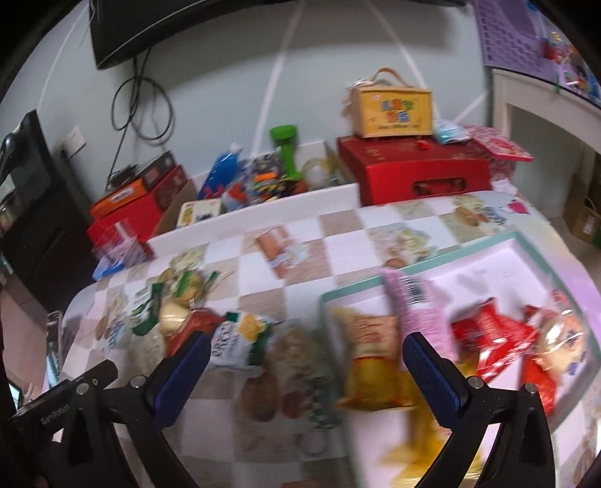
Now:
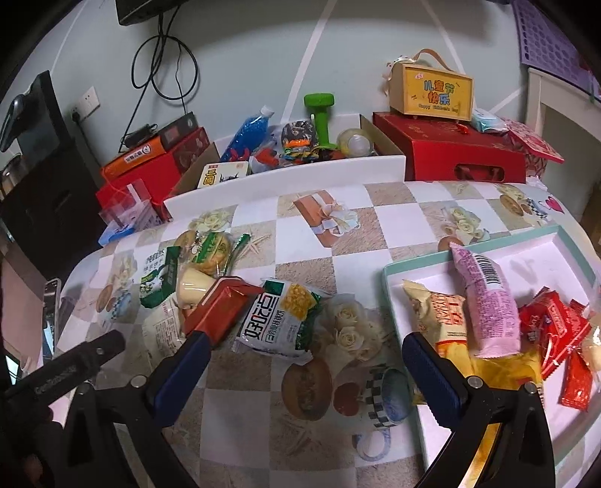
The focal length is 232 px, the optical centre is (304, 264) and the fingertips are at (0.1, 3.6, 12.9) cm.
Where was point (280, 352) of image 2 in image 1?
[237, 367]
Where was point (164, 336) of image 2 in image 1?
[152, 358]
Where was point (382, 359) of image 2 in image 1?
[321, 372]
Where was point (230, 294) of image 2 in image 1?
[200, 323]
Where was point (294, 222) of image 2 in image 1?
[255, 257]
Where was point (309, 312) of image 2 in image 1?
[260, 336]
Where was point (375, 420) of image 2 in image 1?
[315, 423]
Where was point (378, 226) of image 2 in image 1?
[326, 256]
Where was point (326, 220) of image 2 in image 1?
[281, 254]
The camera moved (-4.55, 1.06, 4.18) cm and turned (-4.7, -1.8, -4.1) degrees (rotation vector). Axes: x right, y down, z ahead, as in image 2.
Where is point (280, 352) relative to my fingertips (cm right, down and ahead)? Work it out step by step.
Match in image 1: (237, 367)
Lens distortion: too large to triangulate
Depth by eye ≈ 15.9 cm
Right of the camera ≈ -1.7 cm
Down from the camera ≈ 6.4 cm
Offset = (right, down, depth) - fingertips = (-1.7, 6.4, 15.9) - (0.1, 3.6, 12.9) = (-1.8, 2.8, 3.0) cm
Would the fingertips close on that exact spot? no
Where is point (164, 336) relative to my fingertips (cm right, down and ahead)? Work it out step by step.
Match in image 1: (152, 358)
Lens distortion: too large to triangulate
Depth by eye ≈ 18.6 cm
Right of the camera ≈ -13.5 cm
Down from the camera ≈ 7.0 cm
Offset = (right, down, depth) - fingertips = (-13.5, 7.0, 18.6) - (0.1, 3.6, 12.9) = (-13.6, 3.4, 5.7) cm
Would the fingertips close on that exact spot? no
